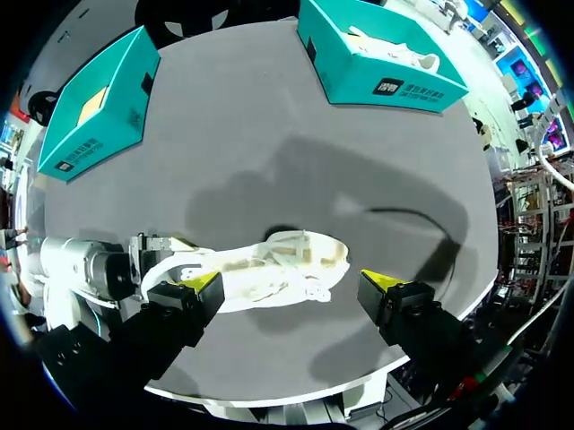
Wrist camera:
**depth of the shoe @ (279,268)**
0.216 m

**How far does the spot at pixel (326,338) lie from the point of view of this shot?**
0.289 m

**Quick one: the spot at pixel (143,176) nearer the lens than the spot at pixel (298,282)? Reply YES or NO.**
NO

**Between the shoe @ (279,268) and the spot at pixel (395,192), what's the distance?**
0.265 m

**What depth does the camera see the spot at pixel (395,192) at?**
0.330 m

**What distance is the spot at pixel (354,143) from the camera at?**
0.331 m

